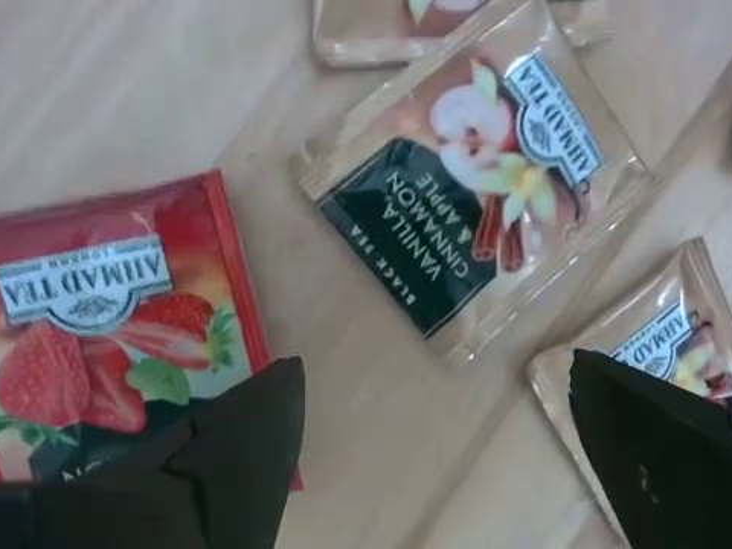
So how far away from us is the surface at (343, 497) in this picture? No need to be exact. Around 13 cm
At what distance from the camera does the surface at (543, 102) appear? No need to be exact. Around 13 cm
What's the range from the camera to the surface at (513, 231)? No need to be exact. Around 13 cm
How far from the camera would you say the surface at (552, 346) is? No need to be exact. Around 14 cm
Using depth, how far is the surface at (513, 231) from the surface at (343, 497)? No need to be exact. Around 8 cm
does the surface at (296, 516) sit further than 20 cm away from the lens No
